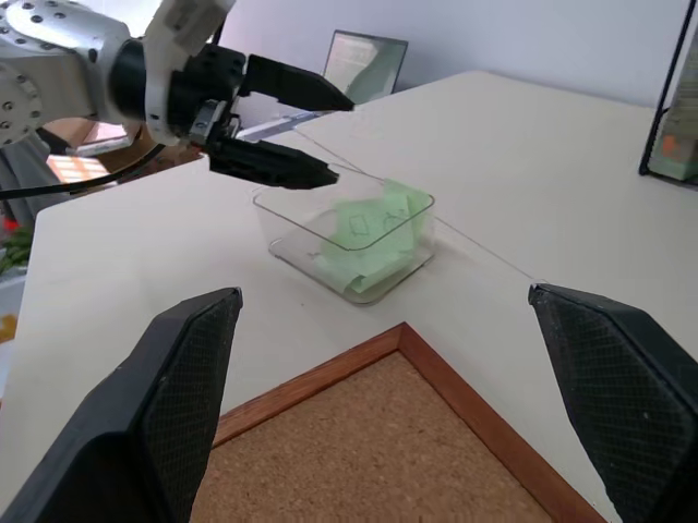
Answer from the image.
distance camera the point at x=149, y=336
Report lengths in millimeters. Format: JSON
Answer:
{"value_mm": 72}
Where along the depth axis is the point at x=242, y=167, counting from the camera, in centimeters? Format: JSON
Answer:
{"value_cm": 26.1}
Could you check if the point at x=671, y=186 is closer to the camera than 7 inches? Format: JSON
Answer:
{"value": false}
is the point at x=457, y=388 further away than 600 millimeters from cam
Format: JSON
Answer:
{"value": false}
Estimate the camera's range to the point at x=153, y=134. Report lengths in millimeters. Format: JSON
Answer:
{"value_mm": 253}
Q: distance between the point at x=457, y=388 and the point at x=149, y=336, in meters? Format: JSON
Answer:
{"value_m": 0.208}
